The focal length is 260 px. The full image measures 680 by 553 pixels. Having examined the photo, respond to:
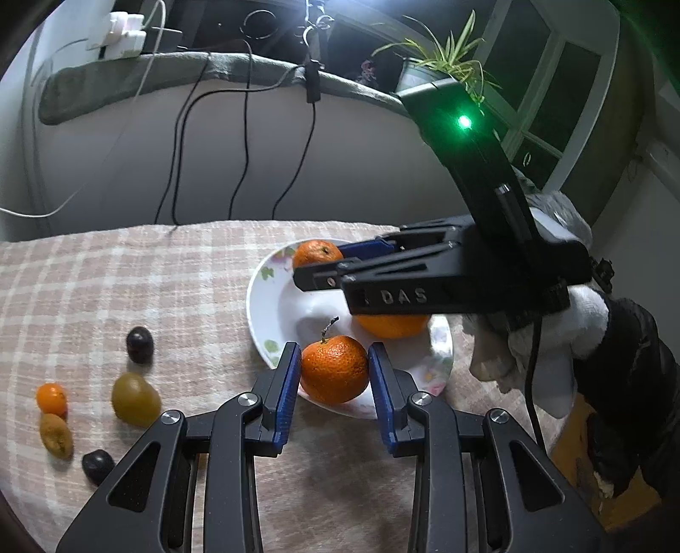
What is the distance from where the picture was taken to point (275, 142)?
363 millimetres

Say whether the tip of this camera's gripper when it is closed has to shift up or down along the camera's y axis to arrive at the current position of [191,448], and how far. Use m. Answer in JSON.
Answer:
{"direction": "down", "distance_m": 0.017}

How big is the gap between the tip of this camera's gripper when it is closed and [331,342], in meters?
0.007

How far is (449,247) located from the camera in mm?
113

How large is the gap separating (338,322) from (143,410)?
0.168 meters

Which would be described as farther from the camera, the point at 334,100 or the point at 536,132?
the point at 536,132

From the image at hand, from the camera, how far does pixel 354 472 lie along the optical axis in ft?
0.461

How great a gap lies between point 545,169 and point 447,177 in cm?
164.1

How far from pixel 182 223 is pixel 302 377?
39.0 cm

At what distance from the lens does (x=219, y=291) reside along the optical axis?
215mm

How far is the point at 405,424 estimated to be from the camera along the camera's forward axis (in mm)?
73

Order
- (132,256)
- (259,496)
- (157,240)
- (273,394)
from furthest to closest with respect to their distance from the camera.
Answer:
(157,240) > (132,256) > (259,496) > (273,394)

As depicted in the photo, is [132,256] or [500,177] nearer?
[500,177]

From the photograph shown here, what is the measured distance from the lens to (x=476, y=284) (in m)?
0.091

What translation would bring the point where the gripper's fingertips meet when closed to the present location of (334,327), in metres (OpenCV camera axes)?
(0.000, 0.004, 0.090)

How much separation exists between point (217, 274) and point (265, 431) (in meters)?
0.190

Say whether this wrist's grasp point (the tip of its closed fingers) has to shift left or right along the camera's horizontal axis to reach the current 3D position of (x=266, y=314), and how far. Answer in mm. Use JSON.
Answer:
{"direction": "left", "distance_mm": 50}

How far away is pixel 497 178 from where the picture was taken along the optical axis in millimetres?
84

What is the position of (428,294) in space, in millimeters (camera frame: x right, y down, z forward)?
(39, 5, 103)

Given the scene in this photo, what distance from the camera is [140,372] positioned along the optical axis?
0.138m

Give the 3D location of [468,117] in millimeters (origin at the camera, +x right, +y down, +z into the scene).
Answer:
(53, -66, 80)

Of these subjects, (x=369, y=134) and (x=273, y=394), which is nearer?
(x=273, y=394)

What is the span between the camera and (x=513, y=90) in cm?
103.4

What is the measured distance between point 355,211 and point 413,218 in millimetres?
172

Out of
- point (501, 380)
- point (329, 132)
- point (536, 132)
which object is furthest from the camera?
point (536, 132)

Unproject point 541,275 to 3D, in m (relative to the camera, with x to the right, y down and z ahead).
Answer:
(0.086, -0.003, 0.085)

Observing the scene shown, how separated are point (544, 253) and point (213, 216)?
45.1cm
